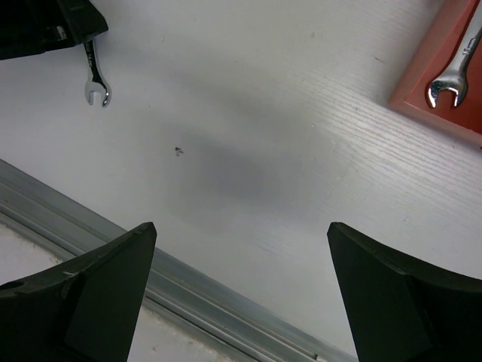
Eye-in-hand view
The Euclidean distance from the gripper fingertips to the wrench at (453,79) is twenty-three centimetres.
